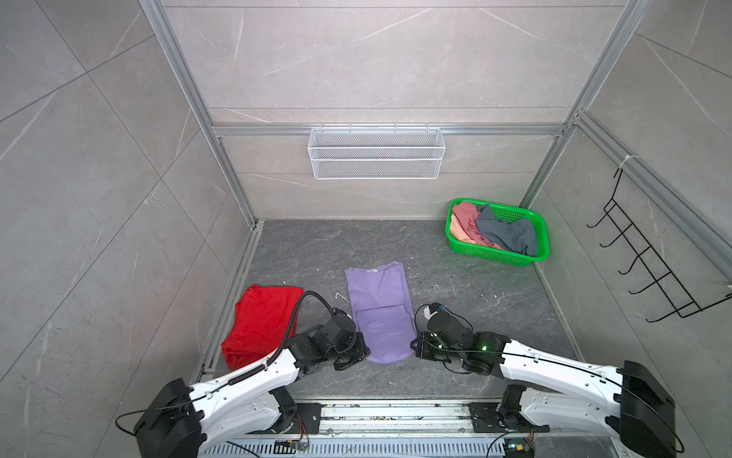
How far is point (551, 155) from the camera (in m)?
1.001
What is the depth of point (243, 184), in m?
1.120
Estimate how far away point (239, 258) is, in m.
1.163
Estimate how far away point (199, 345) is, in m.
0.908
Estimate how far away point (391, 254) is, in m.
1.114
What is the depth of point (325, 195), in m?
1.168
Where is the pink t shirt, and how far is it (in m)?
(463, 226), 1.060 m
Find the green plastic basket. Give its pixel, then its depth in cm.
(491, 232), 105.8 cm
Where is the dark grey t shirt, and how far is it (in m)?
(518, 235), 1.084 m
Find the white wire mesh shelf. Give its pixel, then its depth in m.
(332, 157), 0.895 m
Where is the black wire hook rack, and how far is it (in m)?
(628, 228), 0.734 m
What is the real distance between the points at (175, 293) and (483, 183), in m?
1.135
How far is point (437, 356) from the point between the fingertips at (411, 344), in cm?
12.3
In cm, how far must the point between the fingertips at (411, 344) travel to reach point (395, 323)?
13.3
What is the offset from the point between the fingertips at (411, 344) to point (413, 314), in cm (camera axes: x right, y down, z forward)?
2.4, -5.2, 13.3
